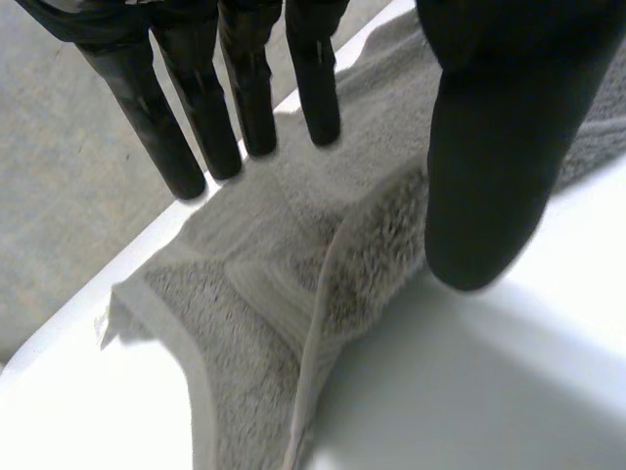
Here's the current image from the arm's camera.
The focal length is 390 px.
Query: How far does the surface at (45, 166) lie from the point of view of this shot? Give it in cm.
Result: 56.4
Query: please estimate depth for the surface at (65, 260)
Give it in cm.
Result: 60.0
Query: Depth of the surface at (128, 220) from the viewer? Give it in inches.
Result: 24.8
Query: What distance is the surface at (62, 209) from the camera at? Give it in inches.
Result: 23.0
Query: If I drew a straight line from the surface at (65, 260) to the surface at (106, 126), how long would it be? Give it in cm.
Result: 22.0
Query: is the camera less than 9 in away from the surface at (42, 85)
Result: no
